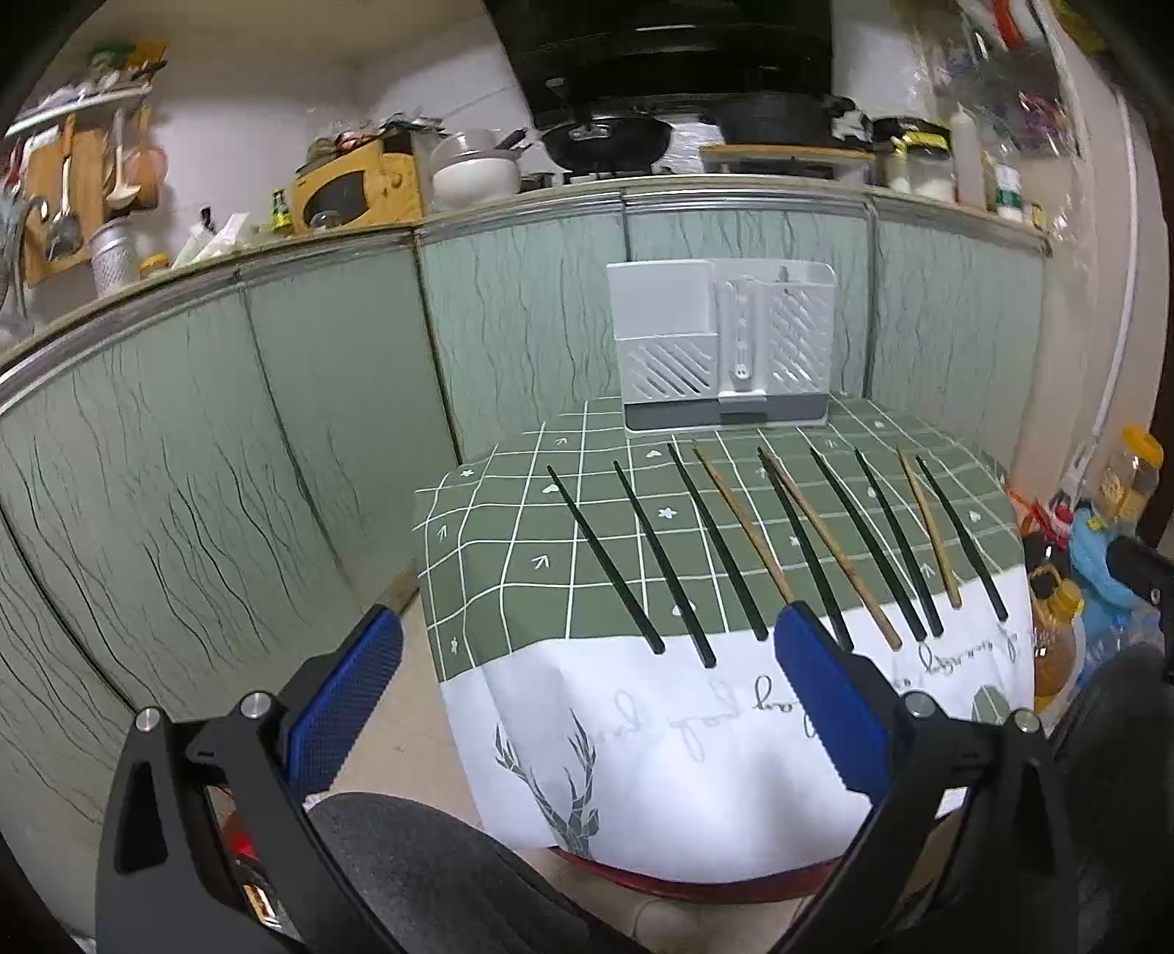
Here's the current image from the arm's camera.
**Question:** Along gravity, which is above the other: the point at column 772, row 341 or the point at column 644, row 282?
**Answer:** point at column 644, row 282

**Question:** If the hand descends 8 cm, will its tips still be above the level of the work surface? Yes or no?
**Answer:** Yes.

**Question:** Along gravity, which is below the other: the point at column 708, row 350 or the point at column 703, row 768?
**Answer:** point at column 703, row 768

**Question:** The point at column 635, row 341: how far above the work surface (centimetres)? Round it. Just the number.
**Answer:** 11

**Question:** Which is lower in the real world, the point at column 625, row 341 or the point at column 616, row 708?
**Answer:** point at column 616, row 708

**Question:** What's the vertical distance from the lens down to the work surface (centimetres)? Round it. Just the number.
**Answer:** 21

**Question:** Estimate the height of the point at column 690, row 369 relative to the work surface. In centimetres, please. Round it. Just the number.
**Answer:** 7

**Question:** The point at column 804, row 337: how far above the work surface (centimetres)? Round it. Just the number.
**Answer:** 11

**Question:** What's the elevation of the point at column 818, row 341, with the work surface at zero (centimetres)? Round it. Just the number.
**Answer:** 10

